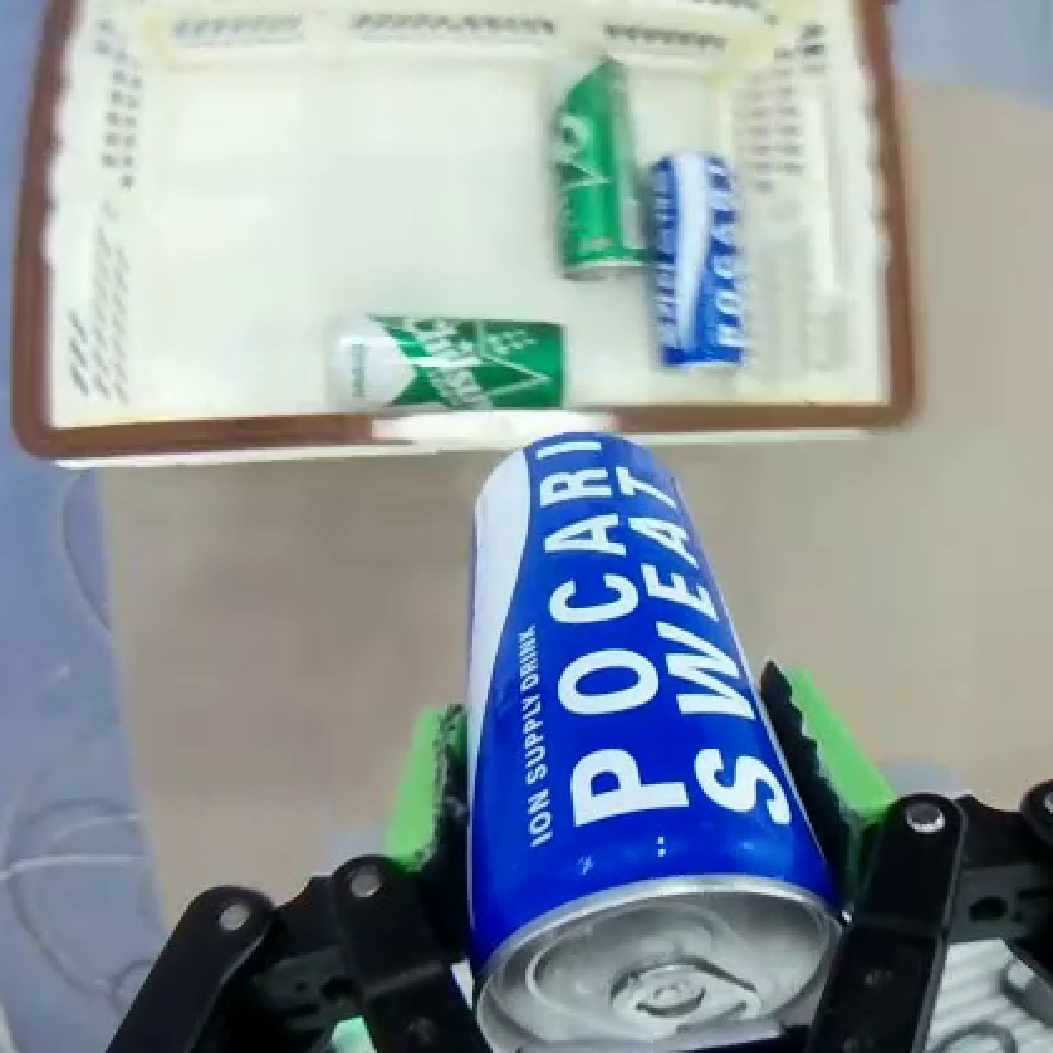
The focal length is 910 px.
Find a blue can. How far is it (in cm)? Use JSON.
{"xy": [649, 880], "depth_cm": 9.7}
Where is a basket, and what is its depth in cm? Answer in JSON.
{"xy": [287, 139], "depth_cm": 50.2}
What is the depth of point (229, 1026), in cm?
8.6
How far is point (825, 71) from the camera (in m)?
0.440
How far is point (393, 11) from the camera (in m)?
0.450
